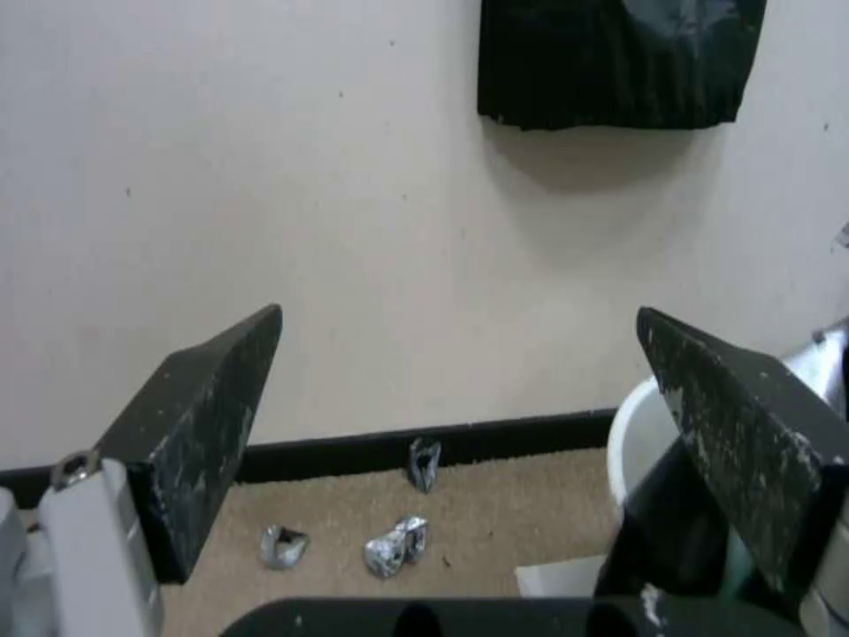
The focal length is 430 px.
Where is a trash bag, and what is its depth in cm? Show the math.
Position in the image: (564, 63)
Edges: (478, 64), (752, 64)
Apparent size = 752 - 478 = 274 px
Real size ~ 30.4 cm
Depth = focal length * real size / apparent size = 430 * 30.4 / 274 = 47.7 cm
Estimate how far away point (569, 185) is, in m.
0.56
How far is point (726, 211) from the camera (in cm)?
58.5
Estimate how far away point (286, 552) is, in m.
0.59
